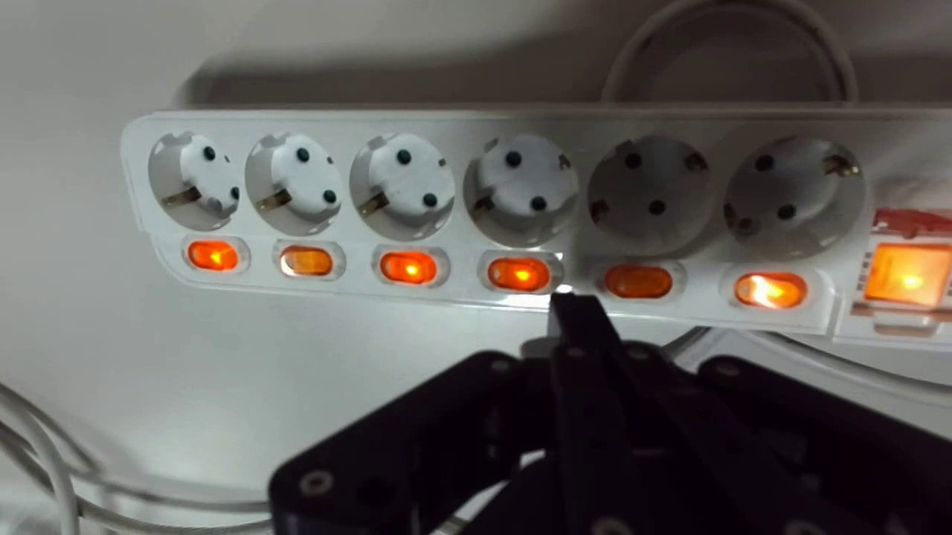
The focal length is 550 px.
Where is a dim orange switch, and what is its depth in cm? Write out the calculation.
Location: (638, 282)
Edge pixels: (603, 281), (673, 281)
Size in the image = 673 - 603 = 70 px
Real size ≈ 2.3 cm
Distance from the camera = focal length * real size / size in the image = 550 * 2.3 / 70 = 18.1 cm
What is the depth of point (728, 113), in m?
0.16
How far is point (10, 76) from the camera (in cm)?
25.0
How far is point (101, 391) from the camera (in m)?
0.31
